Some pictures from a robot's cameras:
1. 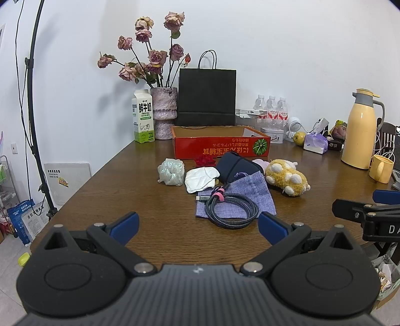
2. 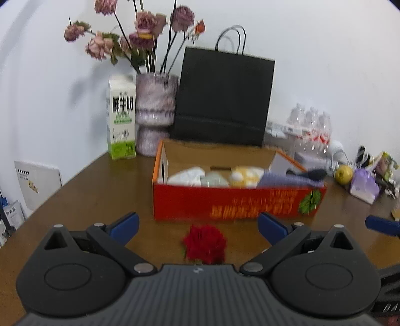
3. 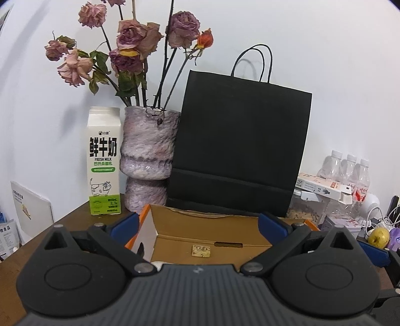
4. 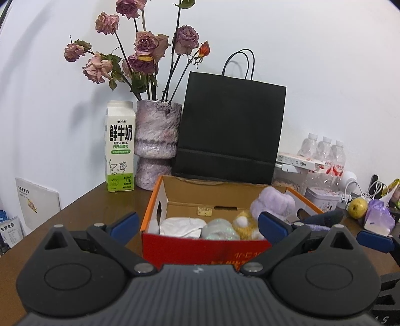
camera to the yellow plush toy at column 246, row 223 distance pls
Approximately 11.4 inches

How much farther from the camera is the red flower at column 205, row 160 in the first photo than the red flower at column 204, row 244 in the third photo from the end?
11.2 inches

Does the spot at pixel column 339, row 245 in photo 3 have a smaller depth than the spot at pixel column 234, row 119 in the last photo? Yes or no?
Yes

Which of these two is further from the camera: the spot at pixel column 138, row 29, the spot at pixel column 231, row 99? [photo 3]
The spot at pixel column 231, row 99

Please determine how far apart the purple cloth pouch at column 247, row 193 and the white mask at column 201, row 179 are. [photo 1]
Approximately 4.2 inches

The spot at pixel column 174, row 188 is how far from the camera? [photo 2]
Approximately 10.0 inches

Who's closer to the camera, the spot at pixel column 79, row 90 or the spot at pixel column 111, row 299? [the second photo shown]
The spot at pixel column 111, row 299

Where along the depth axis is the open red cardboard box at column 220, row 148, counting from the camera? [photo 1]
Approximately 22.9 inches

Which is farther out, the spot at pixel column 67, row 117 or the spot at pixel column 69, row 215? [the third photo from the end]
The spot at pixel column 67, row 117

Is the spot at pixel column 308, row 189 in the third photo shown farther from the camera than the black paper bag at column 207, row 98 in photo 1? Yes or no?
No

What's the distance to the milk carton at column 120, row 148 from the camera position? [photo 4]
Approximately 16.9 inches

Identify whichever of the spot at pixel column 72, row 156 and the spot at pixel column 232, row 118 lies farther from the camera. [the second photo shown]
The spot at pixel column 72, row 156

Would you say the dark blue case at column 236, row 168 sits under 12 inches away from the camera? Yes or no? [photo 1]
No

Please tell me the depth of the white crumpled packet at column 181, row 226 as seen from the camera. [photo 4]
Approximately 11.5 inches

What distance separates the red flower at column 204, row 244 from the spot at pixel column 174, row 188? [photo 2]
Approximately 3.4 inches

